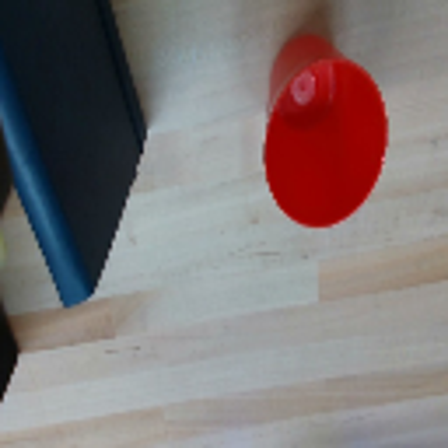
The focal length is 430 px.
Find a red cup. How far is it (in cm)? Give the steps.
Location: (327, 134)
Endpoints: (267, 131), (386, 131)
Size in pixels = 386 − 267 = 119 px
Physical size ≈ 8.4 cm
Distance = focal length × physical size / size in pixels = 430 × 8.4 / 119 = 30.4 cm
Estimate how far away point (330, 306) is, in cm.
40.1
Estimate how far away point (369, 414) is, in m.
0.447
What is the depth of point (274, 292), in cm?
39.5
